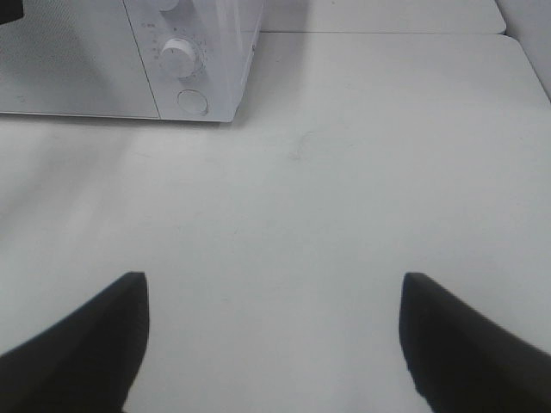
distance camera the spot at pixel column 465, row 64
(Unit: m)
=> 0.627 meters
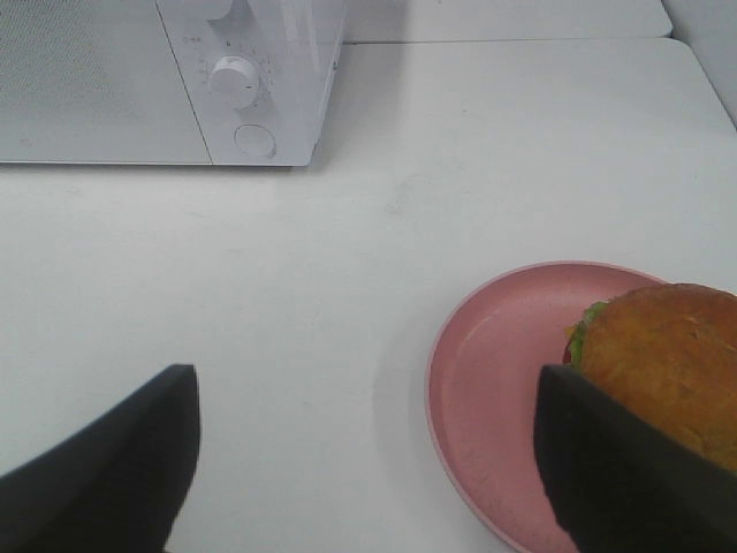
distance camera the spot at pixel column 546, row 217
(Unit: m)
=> 0.487 meters
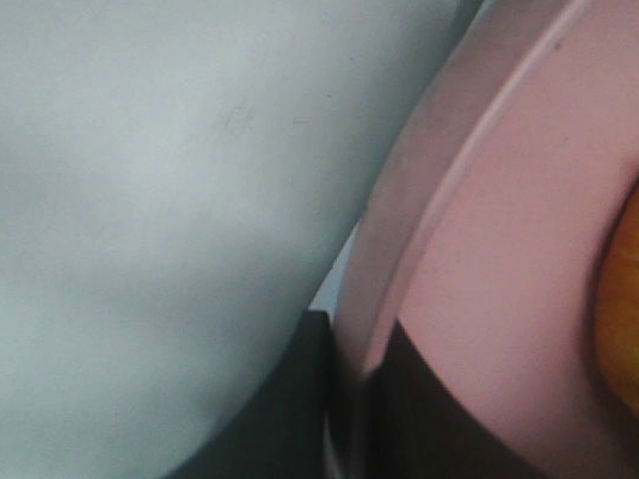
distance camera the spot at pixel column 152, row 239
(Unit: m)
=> 0.201 meters
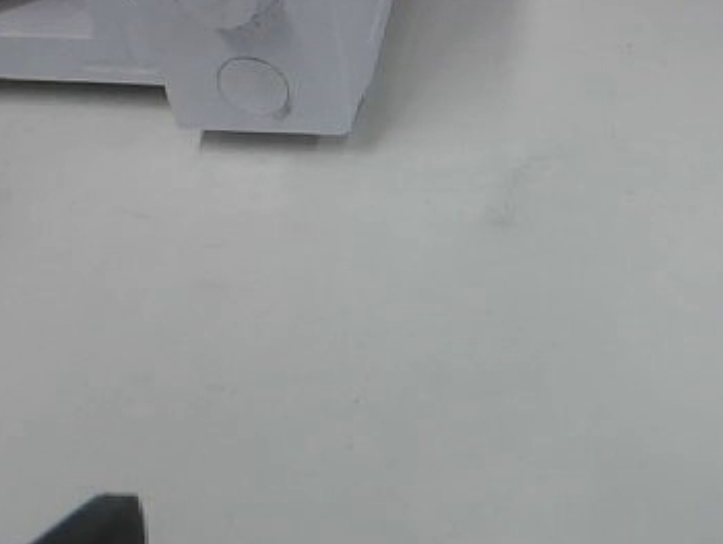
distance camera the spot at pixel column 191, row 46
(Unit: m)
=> 0.510 meters
